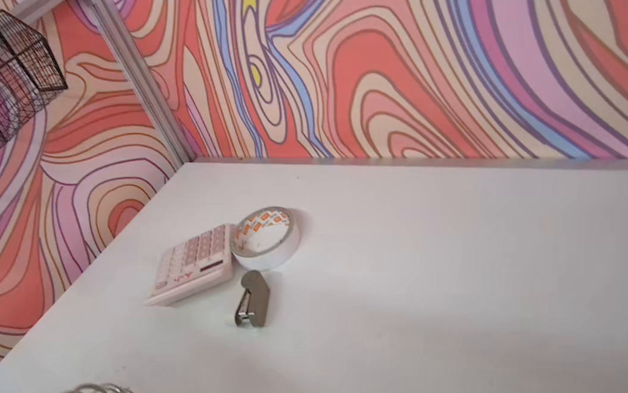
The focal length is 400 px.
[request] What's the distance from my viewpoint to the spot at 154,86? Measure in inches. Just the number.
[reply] 30.9
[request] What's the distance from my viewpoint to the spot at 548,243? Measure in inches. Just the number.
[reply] 16.8
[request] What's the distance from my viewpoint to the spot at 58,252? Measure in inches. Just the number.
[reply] 25.7
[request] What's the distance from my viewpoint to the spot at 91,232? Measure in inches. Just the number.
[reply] 27.8
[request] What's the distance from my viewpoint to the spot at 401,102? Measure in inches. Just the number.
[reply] 22.8
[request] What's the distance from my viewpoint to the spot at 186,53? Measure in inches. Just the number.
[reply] 27.6
